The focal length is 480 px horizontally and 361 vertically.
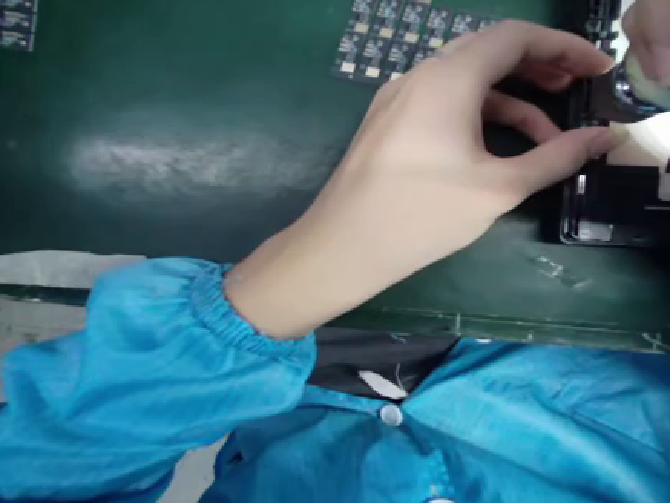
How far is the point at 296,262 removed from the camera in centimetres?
18.1

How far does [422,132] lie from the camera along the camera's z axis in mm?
160

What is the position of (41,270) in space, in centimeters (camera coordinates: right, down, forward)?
(-14.7, 1.2, 25.8)

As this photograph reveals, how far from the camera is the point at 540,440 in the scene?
330 millimetres

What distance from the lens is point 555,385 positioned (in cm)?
37.0

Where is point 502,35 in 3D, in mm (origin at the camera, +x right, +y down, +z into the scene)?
(58, -99, 158)

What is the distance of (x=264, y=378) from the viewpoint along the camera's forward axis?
0.687 feet

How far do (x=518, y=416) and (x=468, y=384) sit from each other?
4.4 centimetres

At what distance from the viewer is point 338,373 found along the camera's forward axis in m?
0.402

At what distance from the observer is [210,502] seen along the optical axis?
0.311 metres

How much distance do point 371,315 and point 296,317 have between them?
0.225 ft

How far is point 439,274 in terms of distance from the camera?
0.785ft

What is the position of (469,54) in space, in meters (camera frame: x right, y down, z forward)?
(0.046, -0.088, 0.157)

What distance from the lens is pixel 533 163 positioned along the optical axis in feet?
0.574

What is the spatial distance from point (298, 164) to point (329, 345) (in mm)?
249
